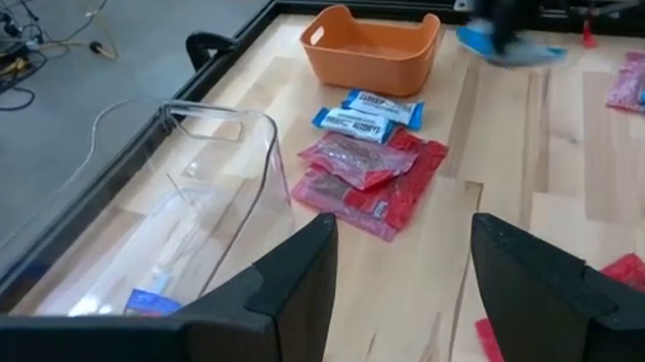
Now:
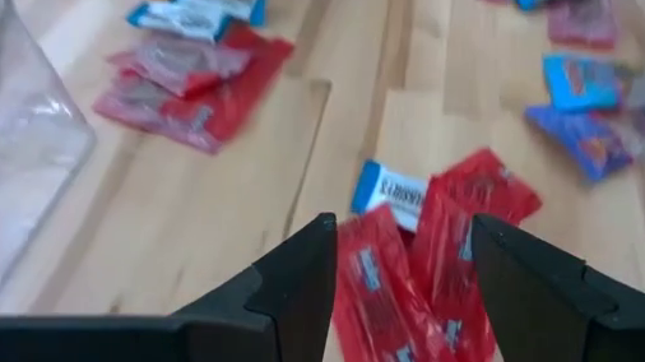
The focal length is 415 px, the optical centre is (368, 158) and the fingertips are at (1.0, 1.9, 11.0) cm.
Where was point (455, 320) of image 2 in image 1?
out of view
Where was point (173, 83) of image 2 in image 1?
[354, 178]
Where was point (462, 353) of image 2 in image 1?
out of view
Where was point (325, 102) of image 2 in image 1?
[479, 201]
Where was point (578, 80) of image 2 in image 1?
out of view
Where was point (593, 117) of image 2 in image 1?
out of view
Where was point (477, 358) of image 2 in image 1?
out of view
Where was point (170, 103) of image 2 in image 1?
[352, 195]
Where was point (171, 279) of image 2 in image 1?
[366, 345]
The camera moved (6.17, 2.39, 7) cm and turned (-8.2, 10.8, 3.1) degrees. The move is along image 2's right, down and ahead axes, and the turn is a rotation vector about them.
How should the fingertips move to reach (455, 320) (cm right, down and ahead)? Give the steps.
Same point in image 1: out of view, so can't triangulate
Estimated depth ≈ 21.4 cm
Right of the camera = (x - centre x) × depth / focal length = (455 - 368) × 21.4 / 415 = 4.5 cm
Down from the camera = (y - centre y) × depth / focal length = (320 - 158) × 21.4 / 415 = 8.4 cm
From the fingertips = (right, down, depth) - fingertips = (4.5, 8.4, 21.4) - (1.0, 1.9, 11.0) = (3.5, 6.5, 10.4) cm
Between the fingers? no
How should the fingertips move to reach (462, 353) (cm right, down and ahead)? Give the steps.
Same point in image 1: out of view, so can't triangulate
Estimated depth ≈ 20.9 cm
Right of the camera ≈ 4.8 cm
Down from the camera ≈ 10.0 cm
From the fingertips = (right, down, depth) - fingertips = (4.8, 10.0, 20.9) - (1.0, 1.9, 11.0) = (3.8, 8.1, 9.9) cm
Between the fingers? no
